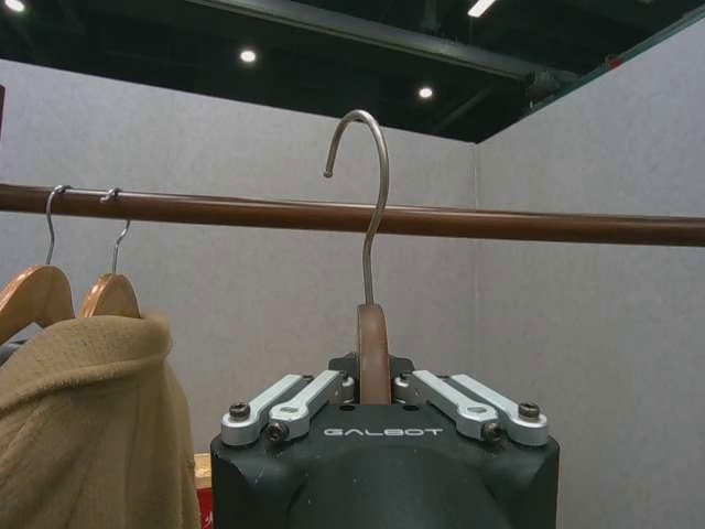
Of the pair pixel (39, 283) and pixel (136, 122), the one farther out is pixel (136, 122).
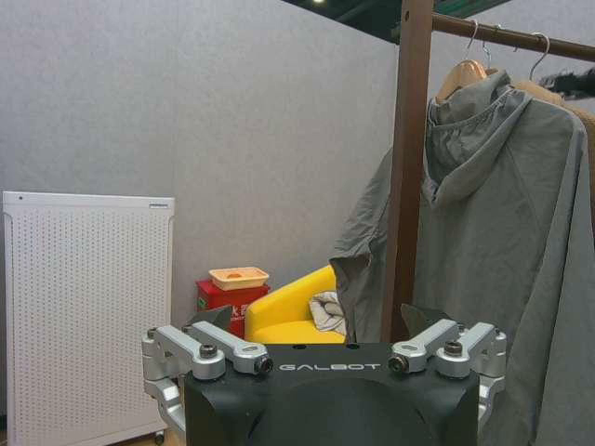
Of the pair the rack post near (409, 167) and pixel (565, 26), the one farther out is pixel (565, 26).
